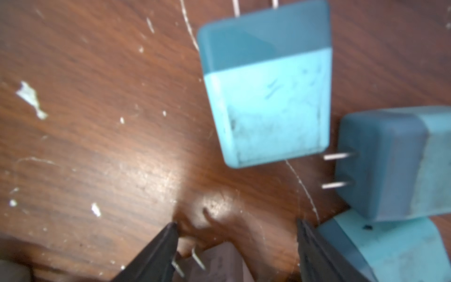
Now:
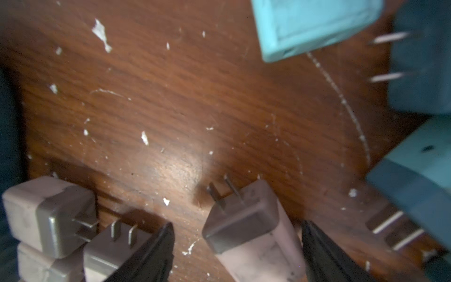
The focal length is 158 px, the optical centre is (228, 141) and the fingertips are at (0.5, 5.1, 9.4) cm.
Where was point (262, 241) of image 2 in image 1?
out of view
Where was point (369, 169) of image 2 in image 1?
[319, 225]
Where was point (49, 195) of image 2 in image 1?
out of view
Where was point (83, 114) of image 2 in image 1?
[8, 183]
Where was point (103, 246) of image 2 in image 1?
out of view
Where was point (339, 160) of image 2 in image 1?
[296, 228]
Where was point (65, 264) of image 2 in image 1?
out of view
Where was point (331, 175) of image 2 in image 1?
[289, 239]
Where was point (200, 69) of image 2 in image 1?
[162, 146]
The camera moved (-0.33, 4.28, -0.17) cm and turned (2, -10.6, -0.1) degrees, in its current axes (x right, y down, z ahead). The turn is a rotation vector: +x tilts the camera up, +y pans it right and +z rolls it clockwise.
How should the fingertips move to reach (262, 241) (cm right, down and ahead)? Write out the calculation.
Same point in image 1: out of view, so can't triangulate
Depth ≈ 7.7 cm
Right of the camera ≈ 1.7 cm
Down from the camera ≈ 4.5 cm
From the fingertips = (right, down, depth) − fingertips = (1.7, 4.5, 7.7) − (0.5, 5.1, 9.4) = (1.2, -0.6, -1.7) cm
Between the fingers? maybe
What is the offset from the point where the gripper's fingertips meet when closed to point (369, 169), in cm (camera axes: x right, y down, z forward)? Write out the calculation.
Same point in image 1: (319, 225)
Lens distortion: small
Without the rotation = (319, 225) rotated by (-2, 10.6, 0.1) degrees = (366, 245)
Shift in y = 245 − 169 = 76 px
Pixels from centre = 245 − 141 = 104 px
Depth = (focal length × move down − pixels from centre × move ahead) / shift = (158 × 4.28 − 104 × (-0.17)) / 76 = (676.24 − (-17.68)) / 76 = 693.92 / 76 = 9.1 cm
Right of the camera = (x − centre x) × depth / focal length = (369 − 228) × 9.1 / 158 = 8.1 cm
Down from the camera = (y − centre y) × depth / focal length = (169 − 141) × 9.1 / 158 = 1.6 cm
From the fingertips = (right, down, depth) − fingertips = (8.1, 1.6, 9.1) − (0.5, 5.1, 9.4) = (7.6, -3.5, -0.3) cm
Between the fingers? no
